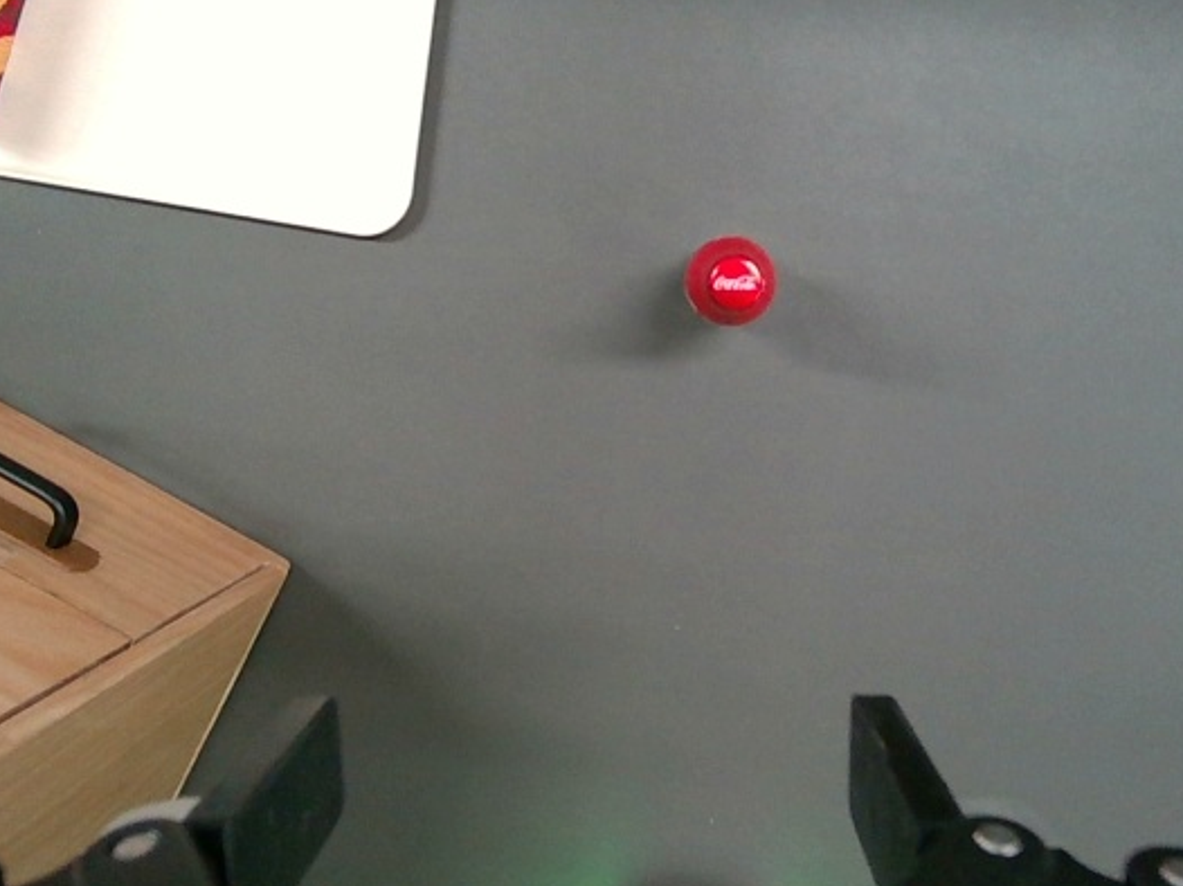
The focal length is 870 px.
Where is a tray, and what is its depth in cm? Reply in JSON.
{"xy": [221, 43], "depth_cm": 58.5}
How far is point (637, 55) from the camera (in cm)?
57.2
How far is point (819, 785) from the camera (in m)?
0.641
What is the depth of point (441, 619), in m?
0.636
